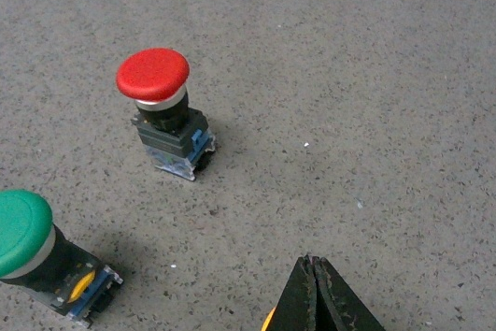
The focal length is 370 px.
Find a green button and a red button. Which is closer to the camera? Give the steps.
Green button: at (9, 222), depth ≈ 14.4 cm
Red button: at (152, 75), depth ≈ 19.2 cm
Compare the depths: 14.4 < 19.2
Answer: green button
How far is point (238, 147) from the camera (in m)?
0.262
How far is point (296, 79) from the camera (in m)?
0.302
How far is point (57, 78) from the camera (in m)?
0.316
